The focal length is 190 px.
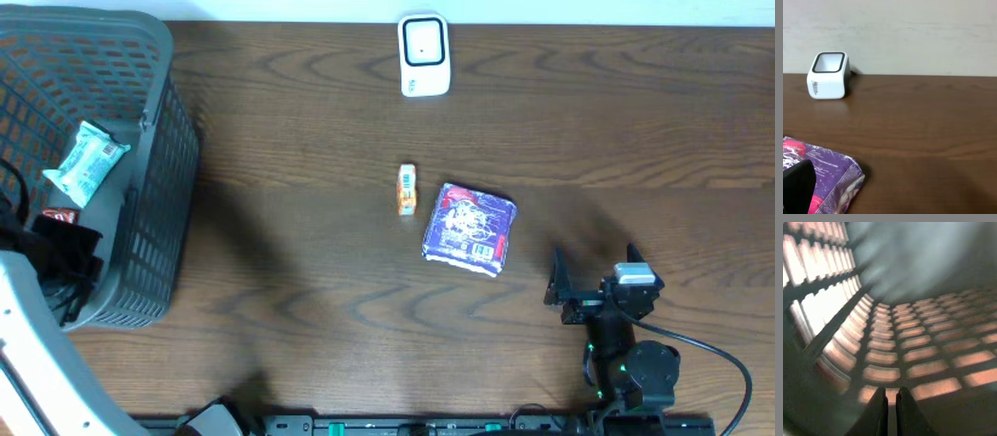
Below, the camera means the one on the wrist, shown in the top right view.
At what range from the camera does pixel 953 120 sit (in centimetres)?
39.1

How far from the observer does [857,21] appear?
1.779 ft

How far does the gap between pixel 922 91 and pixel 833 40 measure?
30.2 centimetres

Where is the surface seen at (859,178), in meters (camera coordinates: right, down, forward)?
(-0.038, 0.093, 0.255)

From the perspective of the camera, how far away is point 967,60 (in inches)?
21.93

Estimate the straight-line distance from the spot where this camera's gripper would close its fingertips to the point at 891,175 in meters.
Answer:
0.205

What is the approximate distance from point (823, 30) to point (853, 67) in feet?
0.426

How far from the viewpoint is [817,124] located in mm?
411

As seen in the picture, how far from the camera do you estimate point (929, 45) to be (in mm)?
549

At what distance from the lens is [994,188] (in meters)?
0.253

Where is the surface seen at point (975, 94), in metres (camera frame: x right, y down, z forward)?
(0.222, -0.033, 0.480)

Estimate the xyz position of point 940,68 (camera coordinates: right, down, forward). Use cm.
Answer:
(15.7, -12.0, 58.0)

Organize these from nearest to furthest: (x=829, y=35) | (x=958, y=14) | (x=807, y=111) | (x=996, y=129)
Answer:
(x=996, y=129), (x=807, y=111), (x=958, y=14), (x=829, y=35)

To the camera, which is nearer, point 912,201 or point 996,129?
point 912,201

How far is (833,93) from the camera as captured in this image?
18.94 inches

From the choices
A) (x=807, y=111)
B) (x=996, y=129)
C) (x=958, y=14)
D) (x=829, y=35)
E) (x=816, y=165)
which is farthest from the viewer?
(x=829, y=35)

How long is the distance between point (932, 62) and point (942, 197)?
0.417 metres

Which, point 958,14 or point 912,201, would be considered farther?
point 958,14

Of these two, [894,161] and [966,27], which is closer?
[894,161]

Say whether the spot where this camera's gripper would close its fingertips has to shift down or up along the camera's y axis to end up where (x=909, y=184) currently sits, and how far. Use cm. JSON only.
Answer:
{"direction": "down", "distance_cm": 7.6}

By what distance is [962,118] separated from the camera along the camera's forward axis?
39.6 cm

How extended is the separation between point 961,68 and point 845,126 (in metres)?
0.387

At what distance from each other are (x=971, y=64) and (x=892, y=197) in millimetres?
462

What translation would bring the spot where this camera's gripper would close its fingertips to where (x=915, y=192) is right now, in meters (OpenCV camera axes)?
(0.026, 0.082, 0.166)

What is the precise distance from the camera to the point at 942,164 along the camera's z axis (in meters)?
0.296

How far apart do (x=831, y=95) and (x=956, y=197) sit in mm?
361

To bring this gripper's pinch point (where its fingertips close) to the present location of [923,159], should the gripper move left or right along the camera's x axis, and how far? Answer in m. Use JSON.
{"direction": "right", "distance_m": 0.045}
